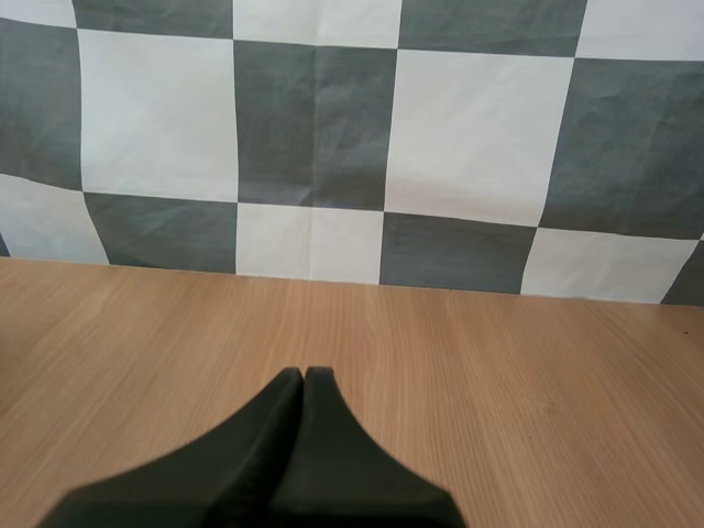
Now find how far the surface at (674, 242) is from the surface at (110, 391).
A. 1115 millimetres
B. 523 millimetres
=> B
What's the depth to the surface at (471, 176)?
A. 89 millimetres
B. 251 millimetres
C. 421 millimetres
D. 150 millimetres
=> C
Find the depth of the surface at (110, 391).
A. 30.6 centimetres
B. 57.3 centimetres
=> A
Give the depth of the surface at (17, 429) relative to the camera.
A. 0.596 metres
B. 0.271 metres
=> B
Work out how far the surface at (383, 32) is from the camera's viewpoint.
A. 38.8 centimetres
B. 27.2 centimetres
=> A
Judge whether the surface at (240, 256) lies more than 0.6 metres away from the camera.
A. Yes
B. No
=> B
